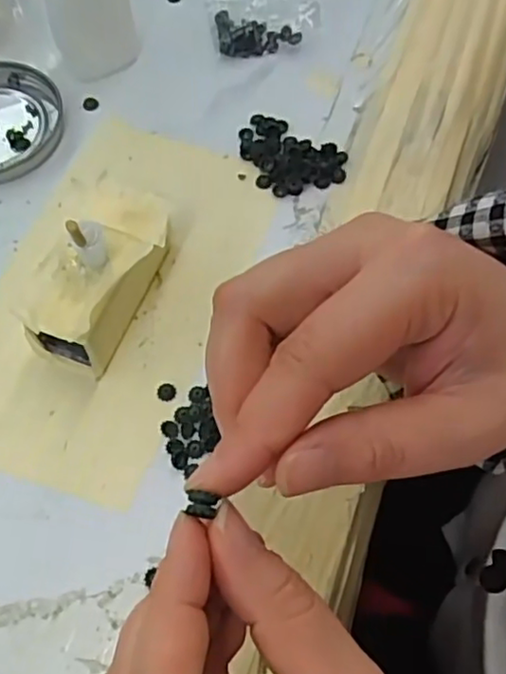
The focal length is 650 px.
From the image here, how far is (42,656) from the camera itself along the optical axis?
235 mm

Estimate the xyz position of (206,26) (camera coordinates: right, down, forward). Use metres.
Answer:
(-0.029, -0.181, 0.401)

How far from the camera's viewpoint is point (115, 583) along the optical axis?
0.248 meters

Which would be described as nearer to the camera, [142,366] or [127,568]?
[127,568]

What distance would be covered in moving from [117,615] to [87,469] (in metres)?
0.061

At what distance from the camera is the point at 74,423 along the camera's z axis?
0.280m

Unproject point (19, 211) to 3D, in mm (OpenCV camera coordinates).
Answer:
(-119, -62, 334)

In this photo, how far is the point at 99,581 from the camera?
24.8 cm

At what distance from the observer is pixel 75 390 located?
0.941 feet

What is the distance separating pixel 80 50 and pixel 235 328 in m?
0.264

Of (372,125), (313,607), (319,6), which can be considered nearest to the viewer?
(313,607)

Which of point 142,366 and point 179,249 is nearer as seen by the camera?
point 142,366

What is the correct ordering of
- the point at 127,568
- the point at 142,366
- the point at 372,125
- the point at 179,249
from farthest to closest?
the point at 372,125 → the point at 179,249 → the point at 142,366 → the point at 127,568

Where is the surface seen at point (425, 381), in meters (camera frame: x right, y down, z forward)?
(0.047, 0.013, 0.181)

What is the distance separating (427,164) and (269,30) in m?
0.123

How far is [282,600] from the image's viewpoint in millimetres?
151

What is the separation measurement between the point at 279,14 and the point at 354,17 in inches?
1.92

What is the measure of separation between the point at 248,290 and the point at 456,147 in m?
0.228

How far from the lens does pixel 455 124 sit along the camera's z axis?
358 mm

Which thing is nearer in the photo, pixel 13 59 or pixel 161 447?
pixel 161 447

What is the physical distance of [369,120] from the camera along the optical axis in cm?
36.0

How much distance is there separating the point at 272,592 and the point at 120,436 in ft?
0.462

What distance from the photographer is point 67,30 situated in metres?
0.356
